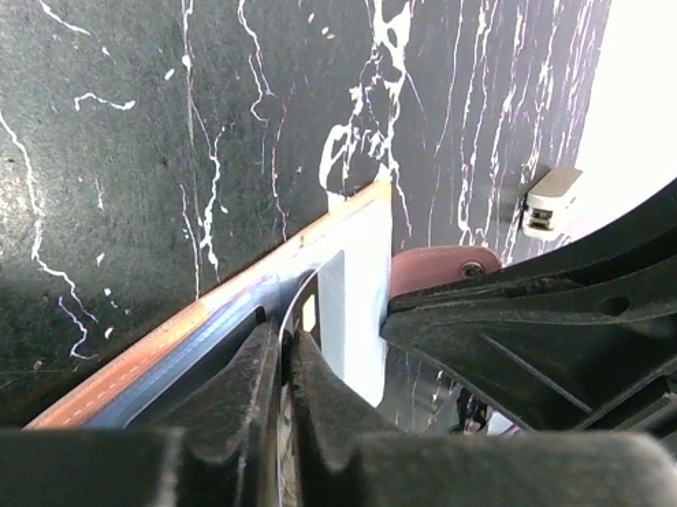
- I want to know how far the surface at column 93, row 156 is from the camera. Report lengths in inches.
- Approximately 3.8 in.
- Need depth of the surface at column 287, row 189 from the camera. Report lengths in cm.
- 15.3 cm, roughly.
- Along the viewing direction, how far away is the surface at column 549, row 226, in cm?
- 44.2 cm, roughly.
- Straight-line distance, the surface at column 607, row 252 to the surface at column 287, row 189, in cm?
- Just about 12.0 cm.
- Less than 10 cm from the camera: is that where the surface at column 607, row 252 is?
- no
